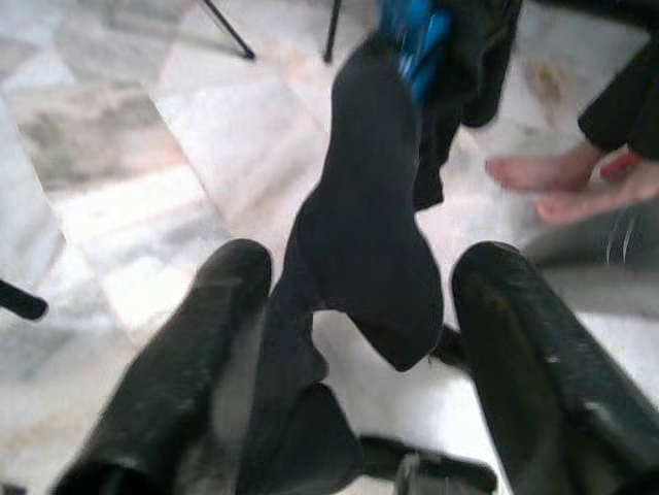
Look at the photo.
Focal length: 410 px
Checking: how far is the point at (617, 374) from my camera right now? About 6.1 centimeters.
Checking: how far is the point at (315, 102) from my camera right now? About 104.6 centimeters.
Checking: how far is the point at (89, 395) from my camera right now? About 74.3 centimeters.
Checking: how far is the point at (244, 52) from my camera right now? About 109.5 centimeters.
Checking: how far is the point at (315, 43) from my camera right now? About 112.6 centimeters.
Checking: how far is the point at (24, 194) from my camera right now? About 90.1 centimeters.
